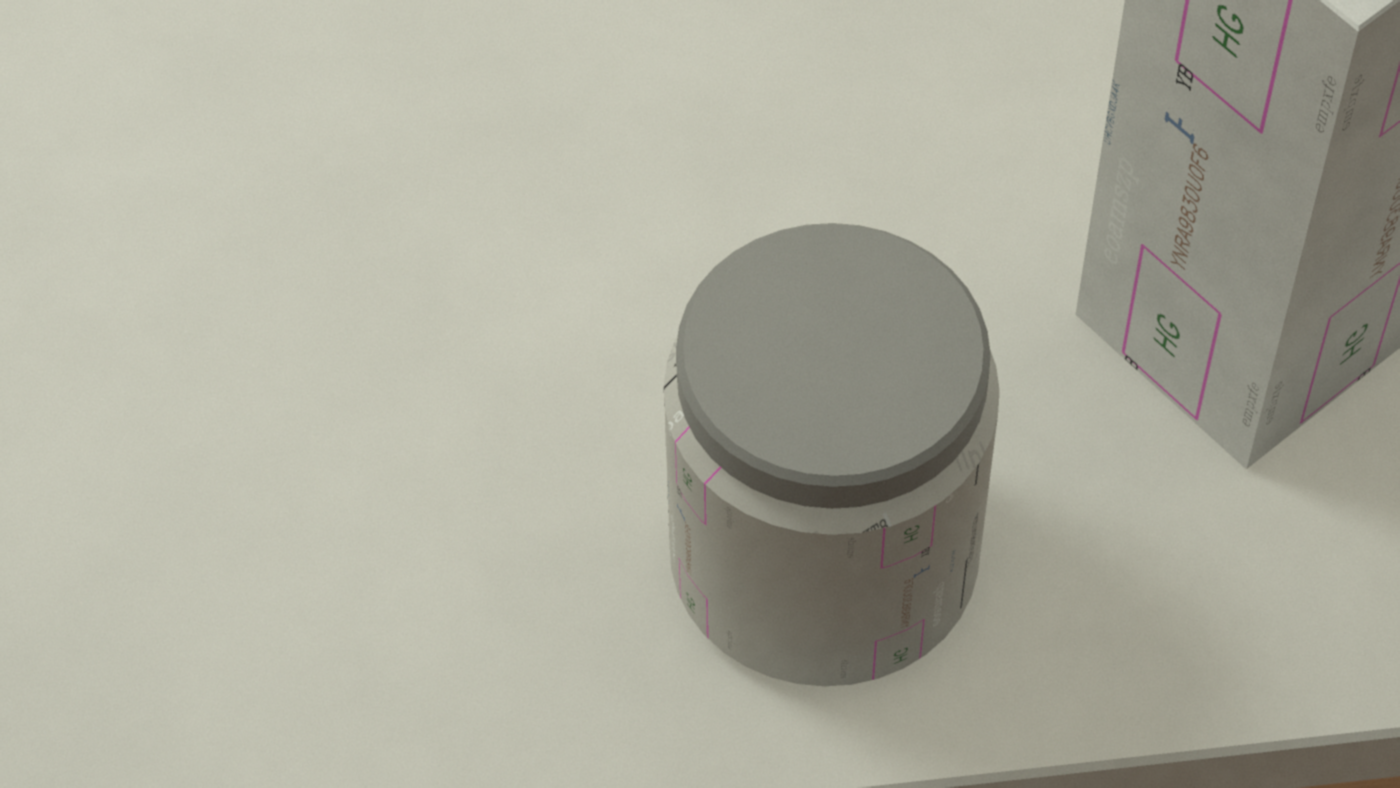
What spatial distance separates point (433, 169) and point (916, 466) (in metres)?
0.25

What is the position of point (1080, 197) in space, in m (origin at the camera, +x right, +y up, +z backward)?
(0.117, 0.060, -0.989)

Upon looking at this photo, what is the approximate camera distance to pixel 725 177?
0.99 metres

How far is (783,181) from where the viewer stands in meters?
0.99

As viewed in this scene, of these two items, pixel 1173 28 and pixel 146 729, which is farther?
pixel 146 729

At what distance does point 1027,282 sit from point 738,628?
0.16 m

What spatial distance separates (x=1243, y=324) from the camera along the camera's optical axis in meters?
0.89

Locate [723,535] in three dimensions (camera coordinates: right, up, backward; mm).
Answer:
(6, -37, -844)

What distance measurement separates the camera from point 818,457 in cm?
81.1

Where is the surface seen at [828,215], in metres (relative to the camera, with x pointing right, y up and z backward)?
(0.039, 0.055, -0.987)

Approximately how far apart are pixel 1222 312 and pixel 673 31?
22.2 centimetres

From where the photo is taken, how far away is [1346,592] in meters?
0.91

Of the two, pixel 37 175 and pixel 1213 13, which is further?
pixel 37 175

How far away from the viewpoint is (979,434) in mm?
835

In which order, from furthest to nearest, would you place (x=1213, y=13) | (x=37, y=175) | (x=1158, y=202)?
1. (x=37, y=175)
2. (x=1158, y=202)
3. (x=1213, y=13)

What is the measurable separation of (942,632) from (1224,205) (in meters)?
0.14

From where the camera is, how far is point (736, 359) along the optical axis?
2.715ft

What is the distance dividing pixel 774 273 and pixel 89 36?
29.5 cm

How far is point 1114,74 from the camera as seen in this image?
86.7 centimetres

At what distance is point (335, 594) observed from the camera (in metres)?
0.92

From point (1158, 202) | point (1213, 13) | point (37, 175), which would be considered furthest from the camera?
point (37, 175)

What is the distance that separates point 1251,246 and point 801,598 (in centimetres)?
15.3
